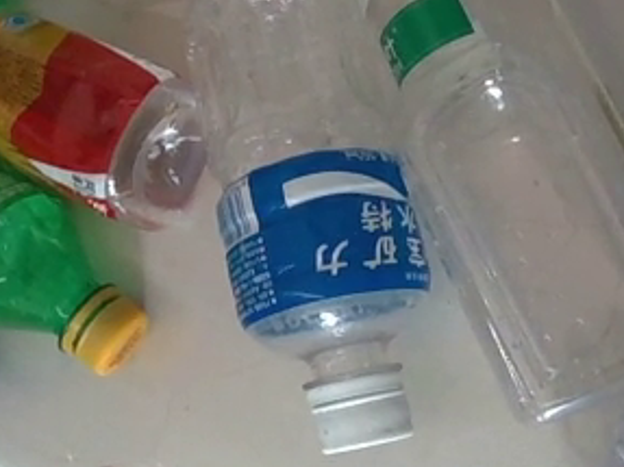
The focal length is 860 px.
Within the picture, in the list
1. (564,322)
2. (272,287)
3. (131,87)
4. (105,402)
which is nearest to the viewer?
(564,322)

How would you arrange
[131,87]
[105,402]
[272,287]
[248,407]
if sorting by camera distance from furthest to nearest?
1. [105,402]
2. [248,407]
3. [131,87]
4. [272,287]

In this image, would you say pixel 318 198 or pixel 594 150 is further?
pixel 318 198

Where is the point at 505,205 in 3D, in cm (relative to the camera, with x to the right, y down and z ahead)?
(5.2, -0.8, 23.7)

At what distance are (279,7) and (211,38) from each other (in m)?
0.025

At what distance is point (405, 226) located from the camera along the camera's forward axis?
26.6cm

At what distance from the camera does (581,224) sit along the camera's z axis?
8.98 inches

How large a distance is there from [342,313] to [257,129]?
0.211 ft

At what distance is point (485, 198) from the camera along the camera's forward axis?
24.0 centimetres

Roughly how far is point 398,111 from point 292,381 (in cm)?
10.6

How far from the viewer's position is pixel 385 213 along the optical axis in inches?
10.29

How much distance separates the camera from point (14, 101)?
1.009 ft

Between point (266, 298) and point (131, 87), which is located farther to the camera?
point (131, 87)

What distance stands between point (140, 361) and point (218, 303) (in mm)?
42

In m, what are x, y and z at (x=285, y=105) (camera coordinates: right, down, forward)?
(-0.008, -0.040, 0.271)

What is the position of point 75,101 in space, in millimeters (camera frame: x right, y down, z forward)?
(-83, -47, 297)

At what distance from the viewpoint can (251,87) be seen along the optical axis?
0.276m

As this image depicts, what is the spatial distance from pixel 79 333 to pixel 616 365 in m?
0.192

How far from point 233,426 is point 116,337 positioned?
0.183ft

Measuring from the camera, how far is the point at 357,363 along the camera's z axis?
0.263 m

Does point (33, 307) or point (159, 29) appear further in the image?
point (159, 29)

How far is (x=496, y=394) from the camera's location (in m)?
0.288

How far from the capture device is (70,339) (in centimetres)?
31.9
